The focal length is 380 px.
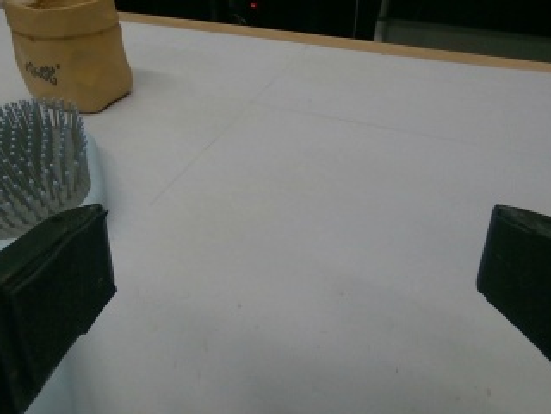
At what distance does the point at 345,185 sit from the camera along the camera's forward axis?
22.3 cm

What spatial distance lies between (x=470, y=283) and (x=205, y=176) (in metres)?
0.15

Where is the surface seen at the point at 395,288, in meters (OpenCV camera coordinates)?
(0.053, 0.036, 0.167)

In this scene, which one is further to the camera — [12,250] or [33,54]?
[33,54]

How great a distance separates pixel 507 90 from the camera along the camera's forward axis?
31.6 cm

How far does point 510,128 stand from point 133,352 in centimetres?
27.8

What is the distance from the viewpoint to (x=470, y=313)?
0.16 meters

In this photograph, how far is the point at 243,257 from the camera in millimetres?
180

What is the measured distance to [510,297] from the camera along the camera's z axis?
82 millimetres

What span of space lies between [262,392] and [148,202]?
4.84 inches

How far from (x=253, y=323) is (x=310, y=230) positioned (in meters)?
0.06

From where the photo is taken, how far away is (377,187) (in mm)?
221

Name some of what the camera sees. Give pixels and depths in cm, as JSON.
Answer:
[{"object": "bristles", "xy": [14, 169], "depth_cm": 17.1}]

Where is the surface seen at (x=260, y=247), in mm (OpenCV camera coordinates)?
(-7, 20, 185)

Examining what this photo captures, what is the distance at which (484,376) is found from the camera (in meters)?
0.14

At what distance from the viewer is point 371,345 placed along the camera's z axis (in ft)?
0.48

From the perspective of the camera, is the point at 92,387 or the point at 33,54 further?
the point at 33,54

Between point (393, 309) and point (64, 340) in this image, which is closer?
point (64, 340)
